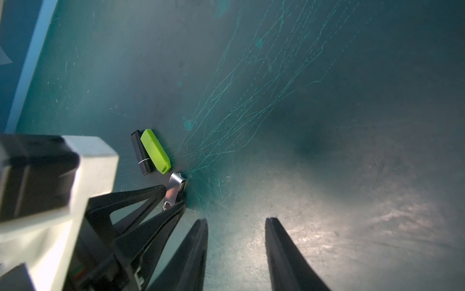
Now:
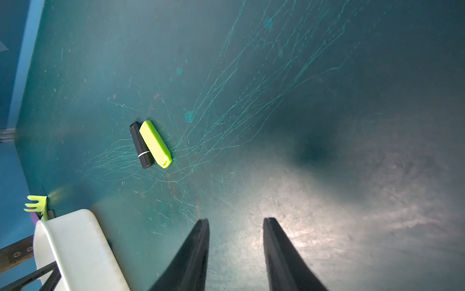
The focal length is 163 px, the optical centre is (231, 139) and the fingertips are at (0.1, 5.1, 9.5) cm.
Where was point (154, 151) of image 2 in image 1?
[154, 158]
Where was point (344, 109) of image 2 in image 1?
[325, 117]
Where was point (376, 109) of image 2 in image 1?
[352, 116]
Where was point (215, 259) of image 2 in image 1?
[212, 262]
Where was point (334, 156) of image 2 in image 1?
[319, 158]
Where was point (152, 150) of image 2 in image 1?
[152, 157]
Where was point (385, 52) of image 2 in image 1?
[357, 68]
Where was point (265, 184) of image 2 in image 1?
[258, 187]
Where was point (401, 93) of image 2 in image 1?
[372, 103]
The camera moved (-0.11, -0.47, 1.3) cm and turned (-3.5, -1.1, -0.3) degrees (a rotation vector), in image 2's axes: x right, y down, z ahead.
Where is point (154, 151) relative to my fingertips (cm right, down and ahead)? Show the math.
Match in image 1: (154, 158)
Lens distortion: small
With the camera's turn undone = (154, 158) rotated by (3.5, 1.1, 0.3) degrees = (158, 147)
Parallax in x = 158 - 154 = 4 px, too small to triangulate
Estimated depth ≈ 19.9 cm
Right of the camera ≈ -9.5 cm
Down from the camera ≈ 1.3 cm
From the fingertips = (right, down, depth) - fingertips = (-9.5, 1.3, 19.9) - (0.1, 5.1, 9.5) = (-9.6, -3.8, 10.4) cm
If I closed now, would that point be between the fingertips? no
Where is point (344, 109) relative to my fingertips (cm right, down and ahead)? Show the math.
Match in image 1: (325, 117)
Lens distortion: small
With the camera's turn undone = (325, 117) rotated by (3.5, 1.1, 0.3) degrees = (330, 107)
Parallax in x = 330 - 344 = -14 px
Pixels from centre = 330 - 231 = 99 px
Depth = (focal length × move right - pixels from centre × move ahead) / parallax = (163 × (-0.11) - 99 × 1.3) / (-14) = (-17.93 - 128.7) / (-14) = -146.63 / (-14) = 10.5 cm
Right of the camera = (x - centre x) × depth / focal length = (344 - 231) × 10.5 / 163 = 7.3 cm
Down from the camera = (y - centre y) × depth / focal length = (109 - 139) × 10.5 / 163 = -1.9 cm
From the fingertips = (right, down, depth) - fingertips = (7.3, -1.9, 10.5) - (0.1, 5.1, 9.5) = (7.2, -7.0, 1.0) cm
If I closed now, would that point be between the fingertips? no
